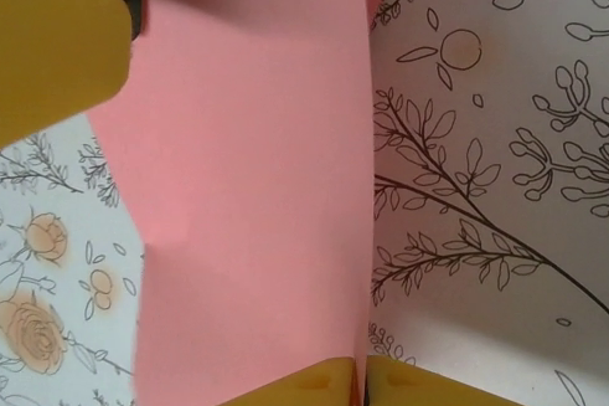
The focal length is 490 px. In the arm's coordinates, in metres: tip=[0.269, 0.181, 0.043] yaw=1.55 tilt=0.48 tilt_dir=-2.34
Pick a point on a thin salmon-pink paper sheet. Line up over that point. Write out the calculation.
Thin salmon-pink paper sheet: pixel (237, 134)
Where the gripper would land: (400, 321)
Error right in the picture: about -0.042 m
Error up in the picture: about 0.047 m
Picture right, in the arm's axes = (cos(yaw), sin(yaw)) = (cos(1.55), sin(1.55)) = (0.021, 1.000)
Picture up, in the arm's axes = (-sin(yaw), cos(yaw)) = (-1.000, 0.021)
Move = error right * picture right + error up * picture up = -0.042 * (0.021, 1.000) + 0.047 * (-1.000, 0.021) = (-0.048, -0.041) m
Target = tip + move = (0.269, 0.181) + (-0.048, -0.041) = (0.221, 0.140) m
Distance to move = sqrt((-0.048)^2 + (-0.041)^2) = 0.063 m
Already lined up (within 0.02 m)? 0.063 >= 0.02, so no
